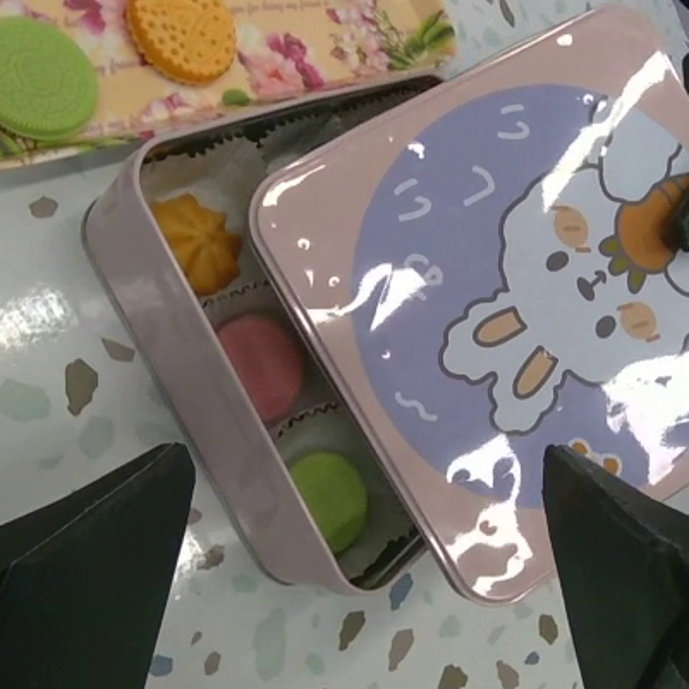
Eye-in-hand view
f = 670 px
Q: Looking at this photo, what's the depth of the orange cookie seen at x=181, y=26?
A: ~282mm
Q: How far should I advance the hand so its fingertips are level with the tin lid?
A: ~106mm
Q: Looking at the image, how far left or right of the fingertips is the tin lid?
A: right 33mm
Q: Horizontally speaking, is the orange cookie seen at x=181, y=26 right of the tool tip? True or false?
A: false
Q: Exercise: find the lateral displacement from the fingertips to the floral tray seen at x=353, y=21.
A: left 16mm
Q: Is the floral tray beyond where the jaws end up after a 600mm advance along their pointing direction? True or false?
A: false
